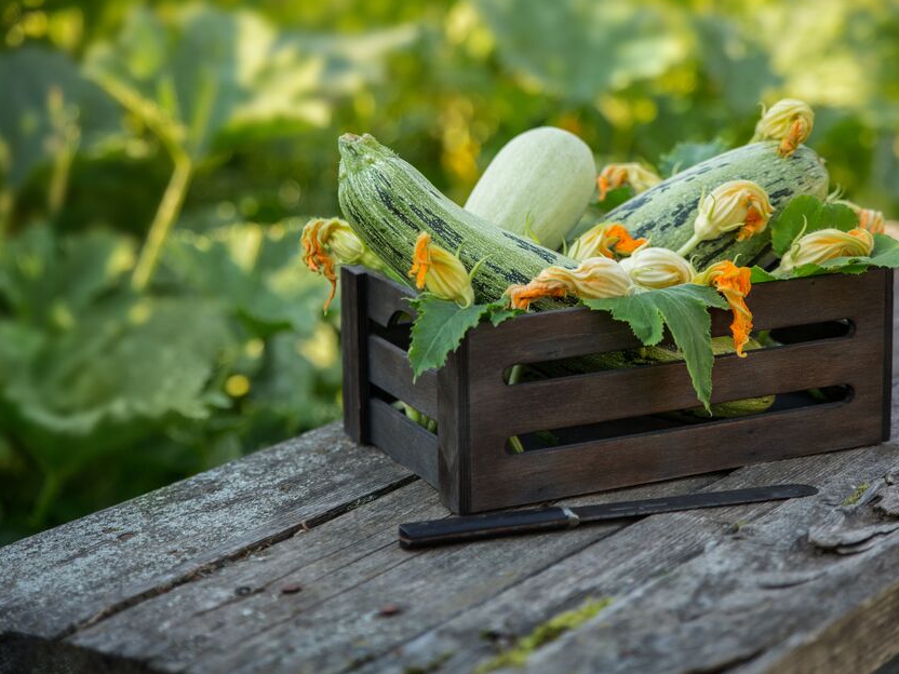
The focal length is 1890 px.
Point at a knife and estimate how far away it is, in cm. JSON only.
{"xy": [580, 516], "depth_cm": 111.9}
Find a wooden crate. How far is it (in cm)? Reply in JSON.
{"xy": [614, 396], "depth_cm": 115.5}
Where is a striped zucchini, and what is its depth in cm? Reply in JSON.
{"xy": [453, 228], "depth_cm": 114.6}
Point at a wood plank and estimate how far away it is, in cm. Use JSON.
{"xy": [617, 336], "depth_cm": 113.8}
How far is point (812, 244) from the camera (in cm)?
119.0
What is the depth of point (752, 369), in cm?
120.2
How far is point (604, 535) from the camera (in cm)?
111.2
